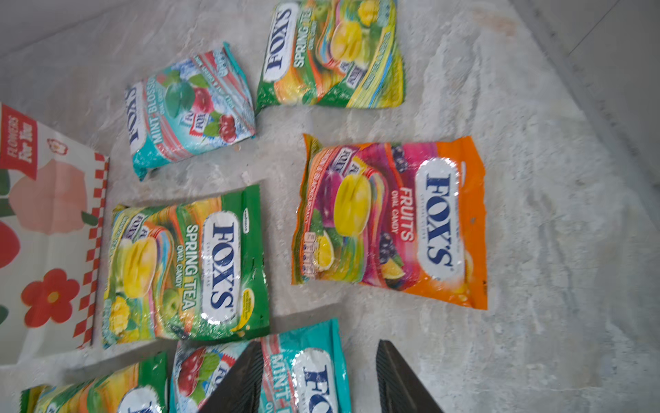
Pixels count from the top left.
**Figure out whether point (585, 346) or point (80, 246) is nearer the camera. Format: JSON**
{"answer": "point (585, 346)"}

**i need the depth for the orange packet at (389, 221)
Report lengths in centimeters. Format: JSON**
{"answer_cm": 19.9}

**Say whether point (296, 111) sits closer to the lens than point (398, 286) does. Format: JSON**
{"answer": false}

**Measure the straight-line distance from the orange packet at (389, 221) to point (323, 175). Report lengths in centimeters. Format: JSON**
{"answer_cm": 7.0}

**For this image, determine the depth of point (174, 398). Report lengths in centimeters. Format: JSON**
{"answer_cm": 18.7}

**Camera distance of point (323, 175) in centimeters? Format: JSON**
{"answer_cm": 21.2}

